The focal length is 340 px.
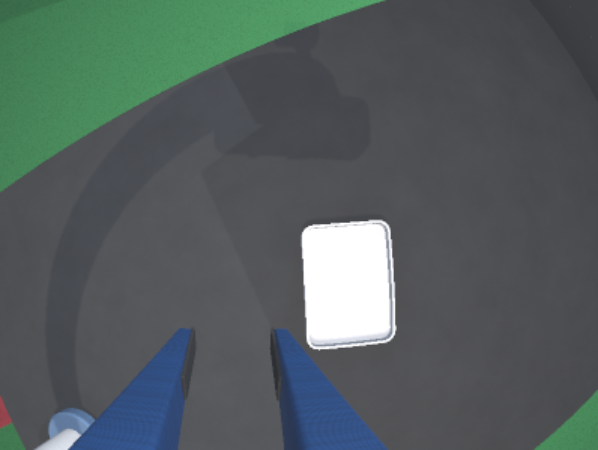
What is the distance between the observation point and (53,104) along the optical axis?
127.6cm

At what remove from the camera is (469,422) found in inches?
14.54

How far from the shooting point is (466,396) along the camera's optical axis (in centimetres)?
37.3

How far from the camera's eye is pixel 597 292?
1.298ft

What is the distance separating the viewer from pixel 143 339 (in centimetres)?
36.5

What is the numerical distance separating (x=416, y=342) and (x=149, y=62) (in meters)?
1.50

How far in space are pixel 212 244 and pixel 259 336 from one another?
0.12 metres

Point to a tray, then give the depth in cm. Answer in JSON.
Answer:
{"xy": [347, 285], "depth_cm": 38.0}

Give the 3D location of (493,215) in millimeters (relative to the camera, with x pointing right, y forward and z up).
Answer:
(253, 399, 8)

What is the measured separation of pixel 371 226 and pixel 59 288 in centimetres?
40.0

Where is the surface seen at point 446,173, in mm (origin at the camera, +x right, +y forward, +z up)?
(187, 402, 60)

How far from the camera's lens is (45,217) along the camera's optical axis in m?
0.37

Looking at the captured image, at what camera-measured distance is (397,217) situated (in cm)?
39.3

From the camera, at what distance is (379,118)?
406 mm
